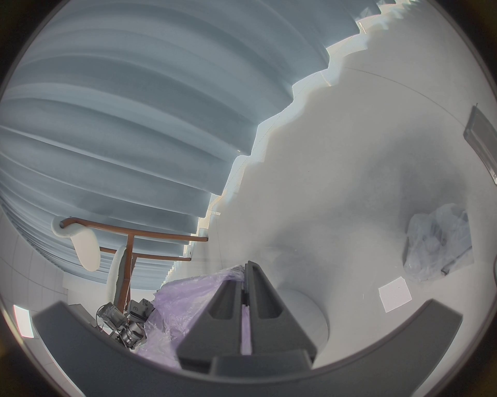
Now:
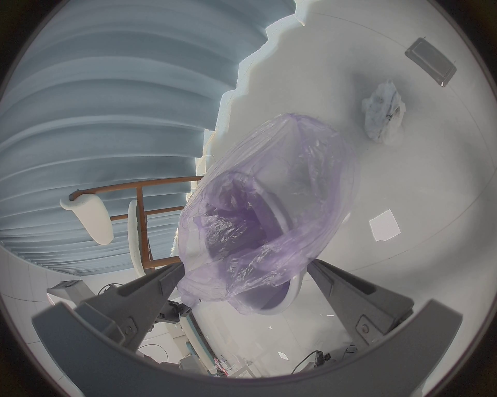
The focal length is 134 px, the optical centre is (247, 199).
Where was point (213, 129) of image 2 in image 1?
[219, 194]
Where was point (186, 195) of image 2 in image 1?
[184, 247]
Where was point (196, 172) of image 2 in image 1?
[197, 229]
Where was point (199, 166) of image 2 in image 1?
[202, 224]
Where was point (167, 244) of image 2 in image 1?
[157, 280]
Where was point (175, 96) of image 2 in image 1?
[182, 152]
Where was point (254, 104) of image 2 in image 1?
[266, 181]
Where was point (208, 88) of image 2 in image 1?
[219, 149]
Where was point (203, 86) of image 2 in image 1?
[214, 147]
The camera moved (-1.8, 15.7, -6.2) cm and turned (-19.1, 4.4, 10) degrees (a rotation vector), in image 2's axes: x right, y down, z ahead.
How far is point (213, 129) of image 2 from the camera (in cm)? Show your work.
In image 1: (219, 194)
Lens distortion: too large to triangulate
Depth ≈ 59.4 cm
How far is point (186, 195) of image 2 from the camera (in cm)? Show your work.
In image 1: (184, 247)
Lens distortion: too large to triangulate
Depth ≈ 101.5 cm
